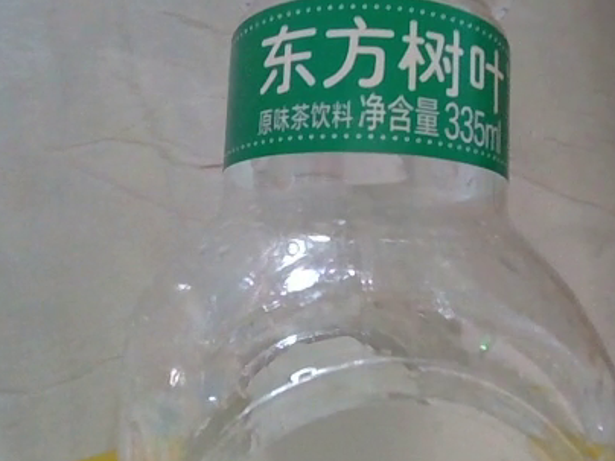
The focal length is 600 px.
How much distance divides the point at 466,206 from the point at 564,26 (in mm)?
68

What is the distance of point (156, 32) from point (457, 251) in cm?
7.7

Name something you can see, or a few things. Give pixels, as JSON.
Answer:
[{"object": "clear green-labelled bottle", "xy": [369, 333]}]

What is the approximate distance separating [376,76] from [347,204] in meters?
0.017

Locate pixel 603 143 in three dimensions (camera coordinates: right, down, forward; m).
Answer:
(0.061, -0.018, 0.119)

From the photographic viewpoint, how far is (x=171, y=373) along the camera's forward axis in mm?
69

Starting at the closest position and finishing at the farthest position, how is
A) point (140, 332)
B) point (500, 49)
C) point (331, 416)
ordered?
point (331, 416) → point (500, 49) → point (140, 332)

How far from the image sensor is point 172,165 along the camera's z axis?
115 millimetres

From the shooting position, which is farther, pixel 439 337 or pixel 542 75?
pixel 542 75

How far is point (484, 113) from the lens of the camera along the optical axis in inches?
3.17

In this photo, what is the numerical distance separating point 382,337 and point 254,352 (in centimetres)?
1.4

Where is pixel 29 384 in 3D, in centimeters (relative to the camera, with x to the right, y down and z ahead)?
(-5.0, 2.8, 11.0)

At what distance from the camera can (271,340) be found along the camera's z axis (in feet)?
0.214

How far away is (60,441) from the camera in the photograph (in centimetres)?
10.9

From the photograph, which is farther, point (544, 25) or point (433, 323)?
point (544, 25)

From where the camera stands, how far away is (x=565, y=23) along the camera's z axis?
0.399ft

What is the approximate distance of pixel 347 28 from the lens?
3.10 inches

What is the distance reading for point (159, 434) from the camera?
6.6 centimetres
